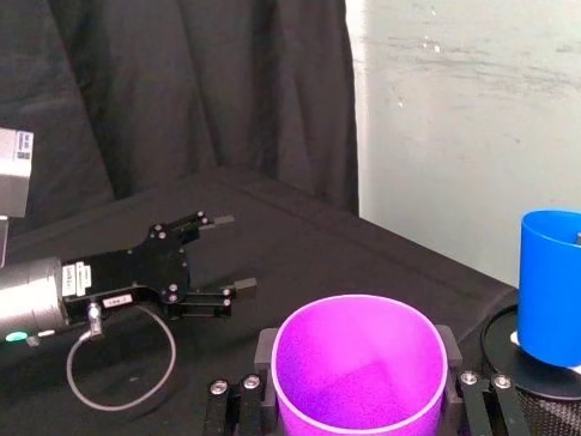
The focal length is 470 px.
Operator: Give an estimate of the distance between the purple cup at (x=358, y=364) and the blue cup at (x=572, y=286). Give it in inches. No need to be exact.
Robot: 6 inches
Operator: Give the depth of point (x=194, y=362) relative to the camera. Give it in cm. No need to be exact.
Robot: 47 centimeters
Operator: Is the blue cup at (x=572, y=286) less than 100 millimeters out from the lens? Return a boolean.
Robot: false
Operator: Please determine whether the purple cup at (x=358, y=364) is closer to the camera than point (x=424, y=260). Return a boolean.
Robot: true
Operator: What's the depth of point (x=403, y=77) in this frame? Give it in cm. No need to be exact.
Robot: 88 centimeters
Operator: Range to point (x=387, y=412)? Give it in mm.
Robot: 171 millimeters
